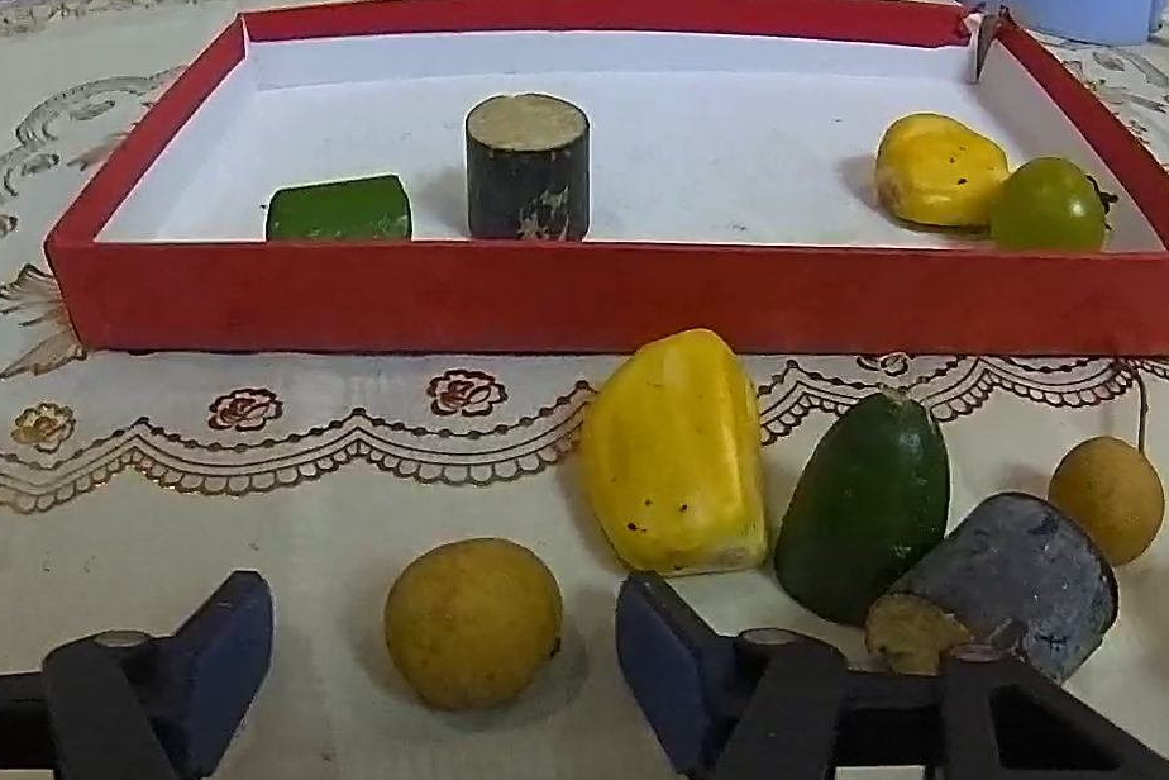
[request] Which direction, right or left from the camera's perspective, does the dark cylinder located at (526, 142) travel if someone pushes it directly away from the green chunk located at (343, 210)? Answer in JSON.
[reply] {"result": "right"}
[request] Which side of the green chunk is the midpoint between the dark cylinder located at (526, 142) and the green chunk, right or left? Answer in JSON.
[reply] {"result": "right"}
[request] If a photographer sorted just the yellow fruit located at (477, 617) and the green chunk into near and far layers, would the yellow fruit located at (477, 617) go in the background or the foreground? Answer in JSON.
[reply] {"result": "the foreground"}
